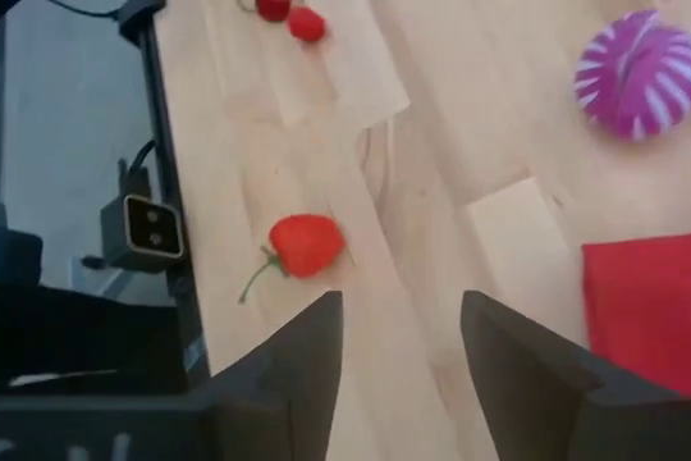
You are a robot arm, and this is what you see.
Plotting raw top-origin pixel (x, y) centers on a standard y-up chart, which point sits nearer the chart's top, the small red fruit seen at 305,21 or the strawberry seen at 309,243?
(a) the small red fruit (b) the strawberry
b
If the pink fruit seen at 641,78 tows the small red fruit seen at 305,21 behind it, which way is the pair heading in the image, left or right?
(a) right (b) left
a
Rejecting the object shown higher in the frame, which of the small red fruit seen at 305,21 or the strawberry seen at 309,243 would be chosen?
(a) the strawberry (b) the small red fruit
a
